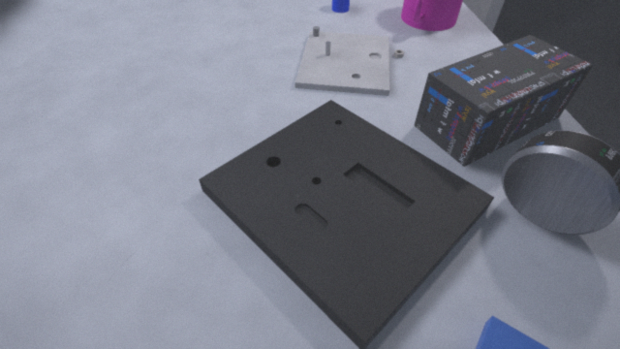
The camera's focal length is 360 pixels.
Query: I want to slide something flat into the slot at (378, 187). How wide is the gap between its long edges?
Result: 0.023 m
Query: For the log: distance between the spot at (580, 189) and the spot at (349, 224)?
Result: 0.178 m
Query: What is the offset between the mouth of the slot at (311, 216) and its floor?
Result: 0.003 m
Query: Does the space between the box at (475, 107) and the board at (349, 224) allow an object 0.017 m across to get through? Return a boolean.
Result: True
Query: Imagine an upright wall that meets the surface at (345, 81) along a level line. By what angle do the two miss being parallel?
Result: 88 degrees
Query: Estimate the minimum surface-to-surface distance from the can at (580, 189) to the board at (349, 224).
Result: 0.012 m
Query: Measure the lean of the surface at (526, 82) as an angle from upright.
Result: 90 degrees
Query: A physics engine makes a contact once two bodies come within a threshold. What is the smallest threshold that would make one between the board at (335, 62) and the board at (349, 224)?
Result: 0.041 m
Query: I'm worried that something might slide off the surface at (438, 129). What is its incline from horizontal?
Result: 90 degrees
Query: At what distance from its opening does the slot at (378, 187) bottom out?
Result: 0.006 m
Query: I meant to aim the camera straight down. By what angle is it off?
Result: 42 degrees
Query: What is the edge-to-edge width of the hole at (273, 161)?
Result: 0.015 m
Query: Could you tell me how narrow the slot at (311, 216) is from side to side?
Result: 0.014 m
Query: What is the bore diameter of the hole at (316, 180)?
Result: 0.009 m
